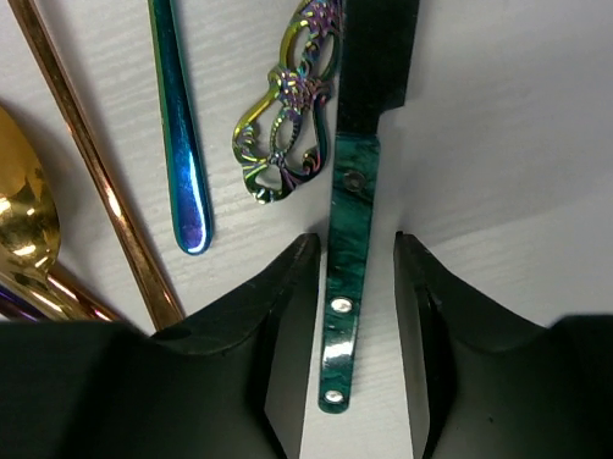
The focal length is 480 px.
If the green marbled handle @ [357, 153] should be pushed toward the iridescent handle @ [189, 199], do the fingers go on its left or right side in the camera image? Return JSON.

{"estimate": "right"}

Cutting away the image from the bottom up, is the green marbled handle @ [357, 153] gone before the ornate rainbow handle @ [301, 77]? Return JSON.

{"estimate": "yes"}

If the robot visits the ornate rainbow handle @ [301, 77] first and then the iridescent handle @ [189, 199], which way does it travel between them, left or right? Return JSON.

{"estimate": "left"}

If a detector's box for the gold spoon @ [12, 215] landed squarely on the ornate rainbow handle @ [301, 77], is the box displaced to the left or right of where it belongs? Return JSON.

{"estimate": "right"}

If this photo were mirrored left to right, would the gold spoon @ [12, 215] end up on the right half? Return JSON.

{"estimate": "yes"}

